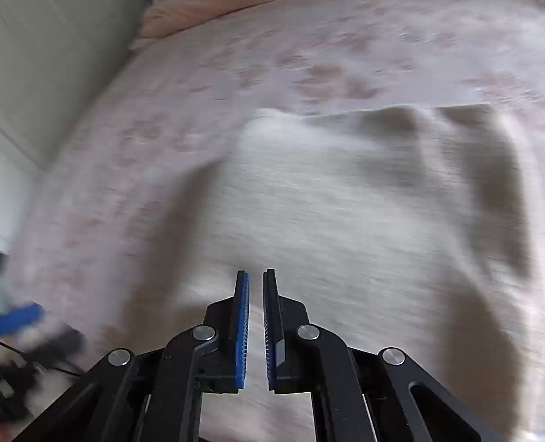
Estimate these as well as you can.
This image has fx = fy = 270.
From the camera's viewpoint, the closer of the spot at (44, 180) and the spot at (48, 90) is the spot at (44, 180).
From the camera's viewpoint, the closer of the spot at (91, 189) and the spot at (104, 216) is the spot at (104, 216).
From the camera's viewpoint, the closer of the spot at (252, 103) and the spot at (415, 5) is the spot at (252, 103).
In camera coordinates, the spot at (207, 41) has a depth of 23.0 inches.
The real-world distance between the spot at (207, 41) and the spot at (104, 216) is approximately 21.2 inches.
